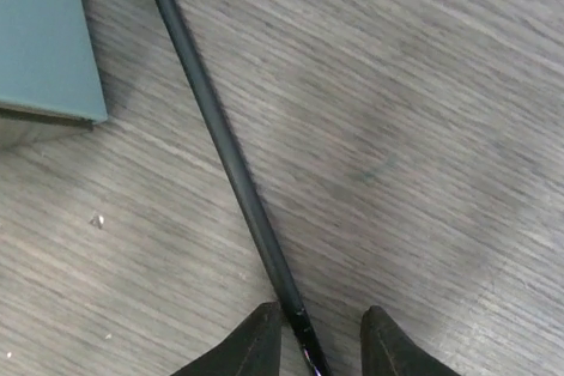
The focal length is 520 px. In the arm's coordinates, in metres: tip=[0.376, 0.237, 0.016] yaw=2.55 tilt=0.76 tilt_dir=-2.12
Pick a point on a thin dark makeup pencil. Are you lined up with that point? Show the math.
Thin dark makeup pencil: pixel (234, 162)
Spot straight below the gripper: (317, 313)
Error right in the image ≈ -0.022 m
Error up in the image ≈ 0.044 m
Image right, in the arm's axes = (cos(yaw), sin(yaw)) = (cos(2.55), sin(2.55)) = (-0.830, 0.558)
Image up, in the arm's axes = (-sin(yaw), cos(yaw)) = (-0.558, -0.830)
Move = error right * image right + error up * image up = -0.022 * (-0.830, 0.558) + 0.044 * (-0.558, -0.830) = (-0.006, -0.049) m
New position = tip + move = (0.376, 0.237) + (-0.006, -0.049) = (0.370, 0.188) m
Length of the move = sqrt((-0.006)^2 + (-0.049)^2) = 0.049 m
Lined up (within 0.02 m)? 0.049 >= 0.02, so no
